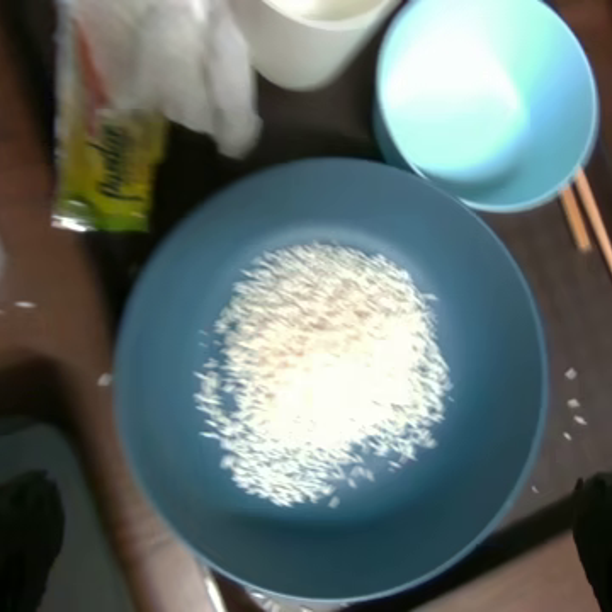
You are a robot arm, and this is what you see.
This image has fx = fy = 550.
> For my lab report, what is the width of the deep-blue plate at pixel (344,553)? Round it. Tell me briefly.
Approximately 20 cm.
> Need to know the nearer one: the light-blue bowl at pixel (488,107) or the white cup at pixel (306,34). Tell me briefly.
That would be the white cup.
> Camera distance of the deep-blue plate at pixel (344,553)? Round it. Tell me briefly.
The camera is 28 cm from the deep-blue plate at pixel (344,553).
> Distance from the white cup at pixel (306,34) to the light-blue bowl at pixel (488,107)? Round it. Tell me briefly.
About 14 cm.
